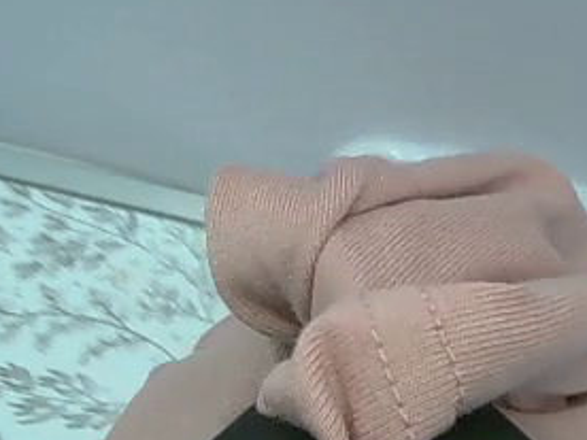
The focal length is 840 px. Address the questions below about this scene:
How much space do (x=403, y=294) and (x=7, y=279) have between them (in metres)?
0.52

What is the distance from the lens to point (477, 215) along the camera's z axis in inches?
4.48

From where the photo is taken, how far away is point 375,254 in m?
0.11

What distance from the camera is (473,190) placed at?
0.12 meters

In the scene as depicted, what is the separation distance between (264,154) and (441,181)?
0.43m

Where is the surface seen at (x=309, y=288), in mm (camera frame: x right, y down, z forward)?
(2, 9, 111)

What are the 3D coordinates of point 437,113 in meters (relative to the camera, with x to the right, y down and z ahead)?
(0.082, -0.060, 0.468)

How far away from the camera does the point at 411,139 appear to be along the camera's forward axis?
1.626ft

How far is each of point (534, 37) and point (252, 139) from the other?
20.4cm

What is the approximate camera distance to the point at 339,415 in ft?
0.29

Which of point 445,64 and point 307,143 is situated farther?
point 307,143

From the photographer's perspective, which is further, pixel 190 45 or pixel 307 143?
pixel 307 143

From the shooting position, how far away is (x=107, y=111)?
0.55 m

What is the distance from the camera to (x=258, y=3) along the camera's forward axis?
429 mm

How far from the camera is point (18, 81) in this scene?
55.2cm

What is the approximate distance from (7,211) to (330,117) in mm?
245

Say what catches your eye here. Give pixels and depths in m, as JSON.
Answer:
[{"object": "pink cloth", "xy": [430, 317], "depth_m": 0.094}]

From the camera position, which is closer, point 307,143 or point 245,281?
point 245,281
